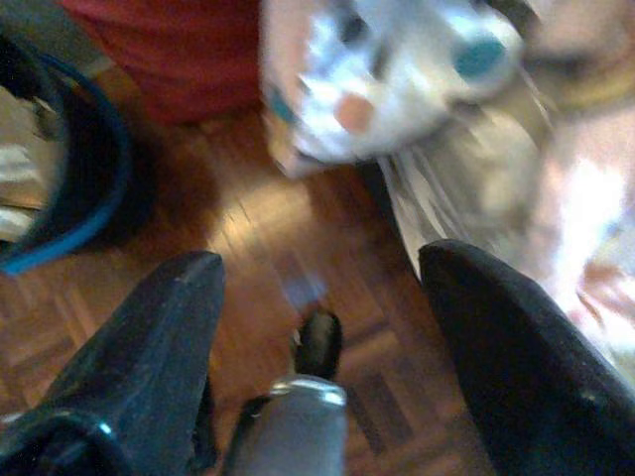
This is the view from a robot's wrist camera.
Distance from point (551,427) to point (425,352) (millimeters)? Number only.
642
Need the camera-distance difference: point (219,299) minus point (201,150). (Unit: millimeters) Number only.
-602
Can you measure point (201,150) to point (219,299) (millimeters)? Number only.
649
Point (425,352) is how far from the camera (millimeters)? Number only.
664
